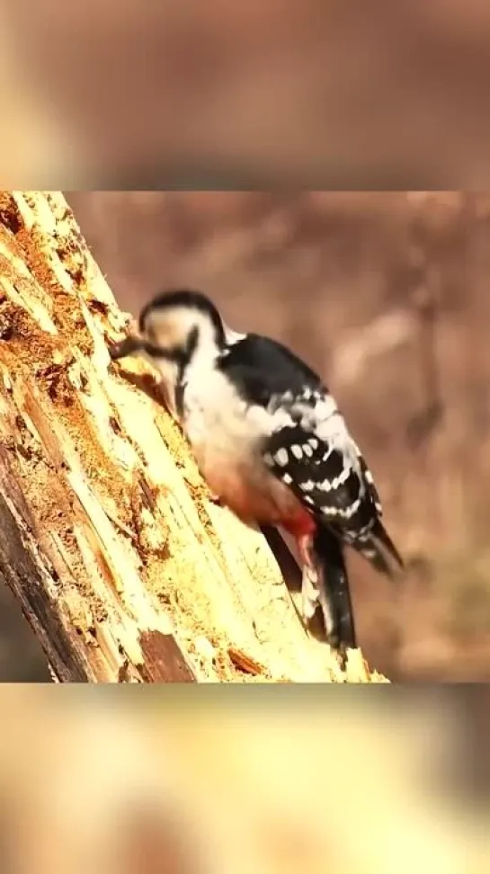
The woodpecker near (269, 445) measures 7.9 centimetres across.
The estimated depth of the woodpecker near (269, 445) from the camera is 70.2 centimetres.
